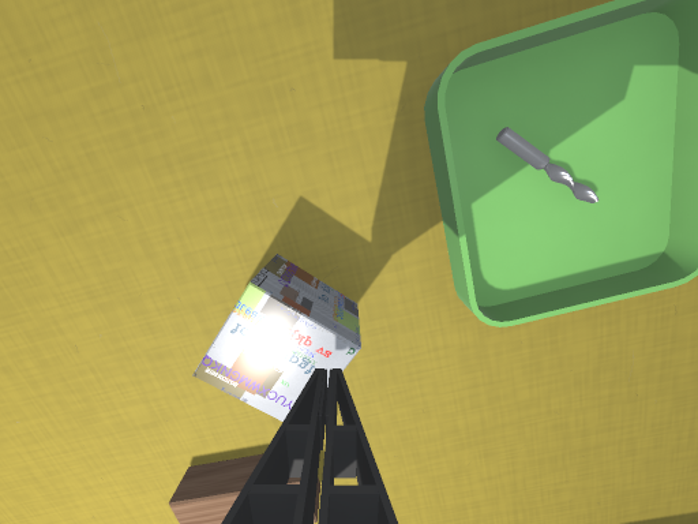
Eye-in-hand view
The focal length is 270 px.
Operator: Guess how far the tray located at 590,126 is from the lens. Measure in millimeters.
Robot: Its depth is about 151 mm.
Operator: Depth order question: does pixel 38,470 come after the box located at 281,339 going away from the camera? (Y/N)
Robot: Y
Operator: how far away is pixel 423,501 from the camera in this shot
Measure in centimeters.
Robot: It's 24 cm away.
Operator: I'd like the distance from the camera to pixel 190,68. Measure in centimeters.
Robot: I'd say 15 cm.
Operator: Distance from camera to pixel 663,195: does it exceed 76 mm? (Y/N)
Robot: Y
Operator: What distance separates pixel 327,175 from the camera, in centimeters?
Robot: Estimated at 16 cm.
